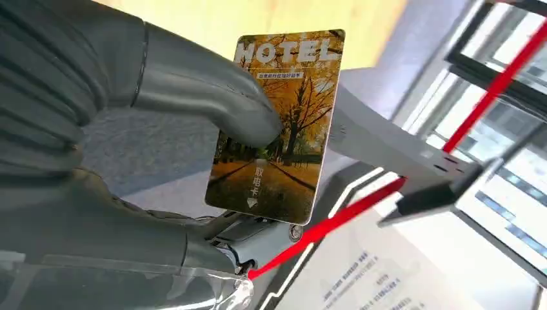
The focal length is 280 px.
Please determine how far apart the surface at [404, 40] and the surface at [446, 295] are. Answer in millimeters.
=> 2317 millimeters
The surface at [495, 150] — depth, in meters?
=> 3.125 meters
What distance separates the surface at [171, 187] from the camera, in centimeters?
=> 161.2 centimeters
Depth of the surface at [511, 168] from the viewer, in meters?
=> 3.084 meters
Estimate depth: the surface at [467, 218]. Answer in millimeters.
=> 3301 millimeters
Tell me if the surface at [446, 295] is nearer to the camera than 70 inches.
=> no
